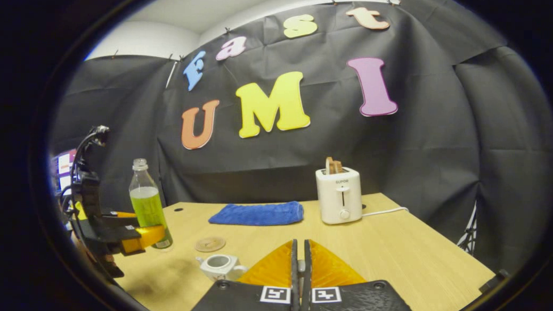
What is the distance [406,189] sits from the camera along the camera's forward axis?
515 millimetres

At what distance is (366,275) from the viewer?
7.33 inches

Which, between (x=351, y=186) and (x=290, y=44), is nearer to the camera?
(x=351, y=186)

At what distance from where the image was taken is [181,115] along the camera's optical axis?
1028mm

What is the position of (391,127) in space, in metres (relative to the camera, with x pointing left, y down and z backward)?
(-0.436, -0.133, -0.535)

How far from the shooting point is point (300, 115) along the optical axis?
70.8 centimetres

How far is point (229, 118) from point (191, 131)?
0.307 metres

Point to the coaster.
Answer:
[210, 244]

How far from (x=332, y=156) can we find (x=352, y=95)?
30.0 centimetres

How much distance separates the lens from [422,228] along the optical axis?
0.264m

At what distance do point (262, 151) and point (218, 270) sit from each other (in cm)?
61.9

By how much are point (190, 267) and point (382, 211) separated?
22.71 inches

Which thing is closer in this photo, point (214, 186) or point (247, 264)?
point (247, 264)

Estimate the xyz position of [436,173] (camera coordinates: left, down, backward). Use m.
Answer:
(-0.612, 0.068, -0.435)

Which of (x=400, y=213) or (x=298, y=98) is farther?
(x=298, y=98)

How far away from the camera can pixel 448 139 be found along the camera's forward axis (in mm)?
400

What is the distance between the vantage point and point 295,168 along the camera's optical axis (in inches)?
27.86

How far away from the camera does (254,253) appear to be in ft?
1.109
